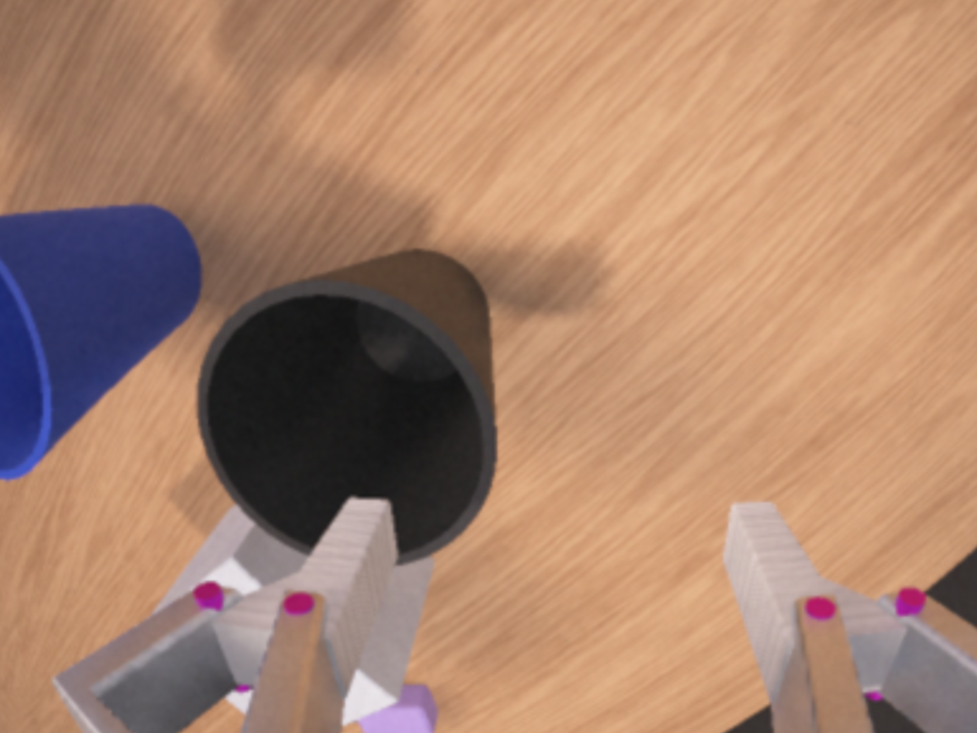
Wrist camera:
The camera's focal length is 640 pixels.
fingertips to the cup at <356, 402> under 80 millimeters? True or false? False
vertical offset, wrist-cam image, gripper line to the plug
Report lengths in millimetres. down: 184
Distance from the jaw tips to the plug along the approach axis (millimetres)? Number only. 100
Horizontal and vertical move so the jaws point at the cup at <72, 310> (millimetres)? left: 127 and up: 35
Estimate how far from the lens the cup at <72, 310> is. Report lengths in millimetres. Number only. 135
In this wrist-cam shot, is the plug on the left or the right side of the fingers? left
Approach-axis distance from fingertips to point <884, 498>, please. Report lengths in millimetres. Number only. 120
